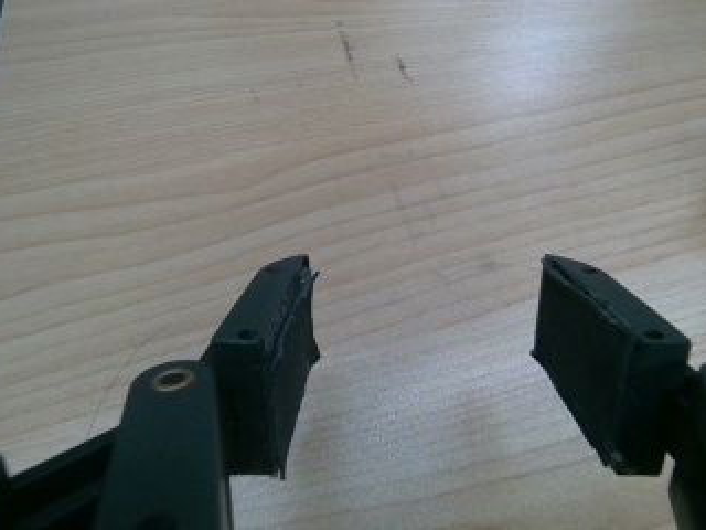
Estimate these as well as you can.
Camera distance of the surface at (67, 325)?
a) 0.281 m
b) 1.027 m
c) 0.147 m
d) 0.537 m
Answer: c
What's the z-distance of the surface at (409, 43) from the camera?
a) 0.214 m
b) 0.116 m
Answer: a
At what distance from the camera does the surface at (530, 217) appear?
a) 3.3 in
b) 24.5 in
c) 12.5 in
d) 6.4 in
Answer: d
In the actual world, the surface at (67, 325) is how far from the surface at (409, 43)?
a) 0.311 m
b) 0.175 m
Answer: b
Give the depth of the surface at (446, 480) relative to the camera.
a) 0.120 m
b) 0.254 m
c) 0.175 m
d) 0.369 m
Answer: a
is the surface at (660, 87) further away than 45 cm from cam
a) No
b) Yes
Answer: a
